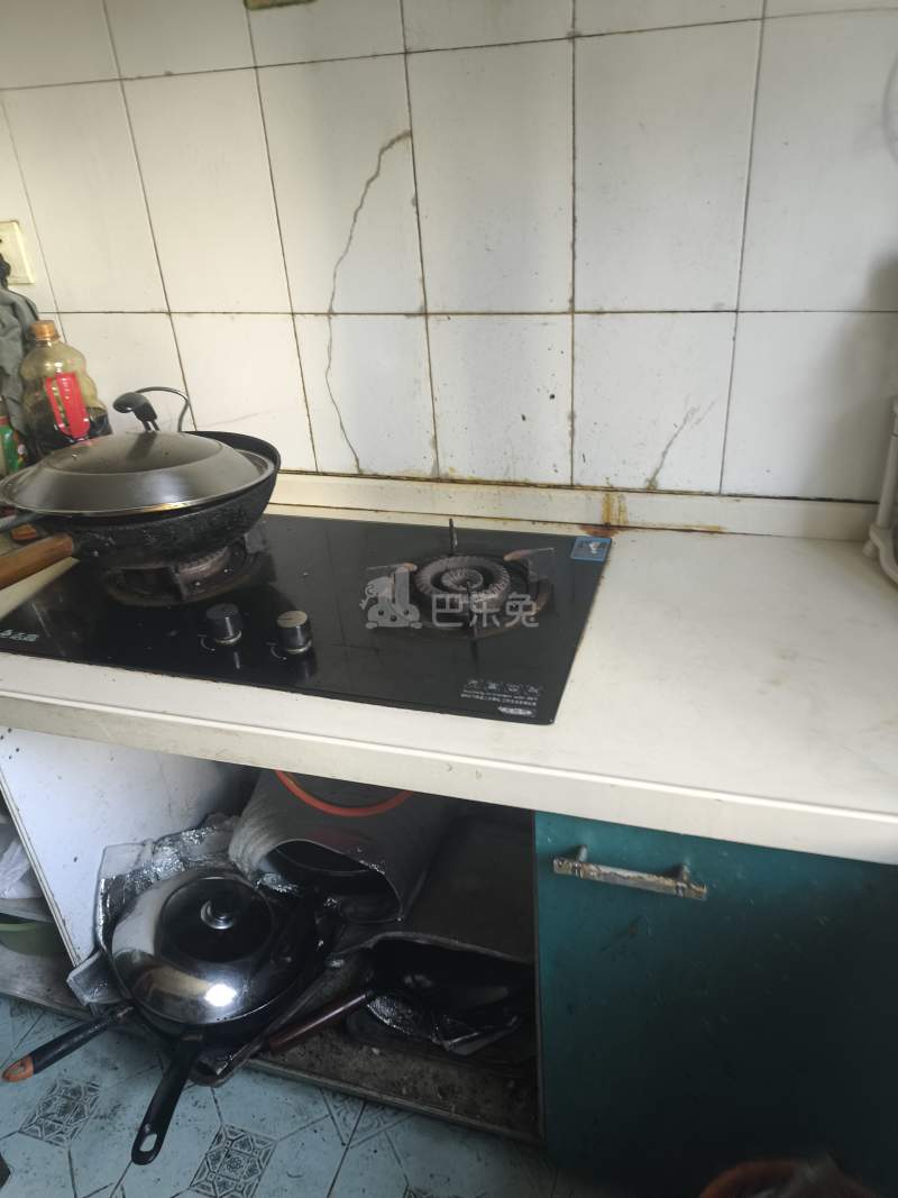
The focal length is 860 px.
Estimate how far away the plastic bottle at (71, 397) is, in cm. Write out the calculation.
Edge pixels: (36, 321), (78, 442)
Physical size ≈ 19.6 cm
Size in the image = √((78 − 36)² + (442 − 321)²) = 128 px
Depth = focal length × physical size / size in the image = 860 × 19.6 / 128 = 131.7 cm
